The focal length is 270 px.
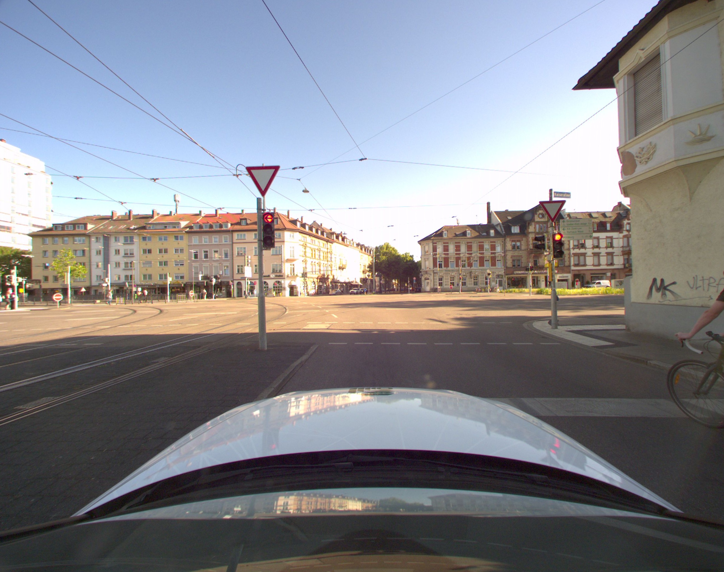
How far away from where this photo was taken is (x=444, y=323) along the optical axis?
407 inches

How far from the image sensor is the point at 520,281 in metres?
59.1

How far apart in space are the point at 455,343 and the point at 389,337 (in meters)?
1.83

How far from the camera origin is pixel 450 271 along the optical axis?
5725 cm

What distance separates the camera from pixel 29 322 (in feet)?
47.5

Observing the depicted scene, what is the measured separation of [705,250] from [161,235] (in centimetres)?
7453

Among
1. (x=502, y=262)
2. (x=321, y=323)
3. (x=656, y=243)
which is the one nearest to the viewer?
(x=656, y=243)

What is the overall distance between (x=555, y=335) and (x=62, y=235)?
88145 mm

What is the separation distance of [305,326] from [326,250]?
64889 millimetres

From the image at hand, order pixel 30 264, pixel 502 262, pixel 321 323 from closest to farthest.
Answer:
pixel 321 323 → pixel 502 262 → pixel 30 264

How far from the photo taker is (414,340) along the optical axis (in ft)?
23.9

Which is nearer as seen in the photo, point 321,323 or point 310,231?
point 321,323

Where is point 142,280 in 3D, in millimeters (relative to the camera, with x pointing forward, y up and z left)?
(58568, 784, 48670)

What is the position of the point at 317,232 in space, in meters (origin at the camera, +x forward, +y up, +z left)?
(72.23, 13.72, 13.14)

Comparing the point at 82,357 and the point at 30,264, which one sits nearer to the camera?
the point at 82,357

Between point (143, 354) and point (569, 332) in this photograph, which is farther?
point (569, 332)

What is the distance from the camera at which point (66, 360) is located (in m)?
5.49

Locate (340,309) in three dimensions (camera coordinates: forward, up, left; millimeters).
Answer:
(16899, -1531, 1684)

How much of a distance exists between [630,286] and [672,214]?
80.0 inches

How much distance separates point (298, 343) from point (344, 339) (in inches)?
50.5

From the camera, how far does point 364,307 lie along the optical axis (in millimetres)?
17974

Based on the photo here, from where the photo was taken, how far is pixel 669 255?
6587mm

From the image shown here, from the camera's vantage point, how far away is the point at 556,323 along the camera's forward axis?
980 centimetres
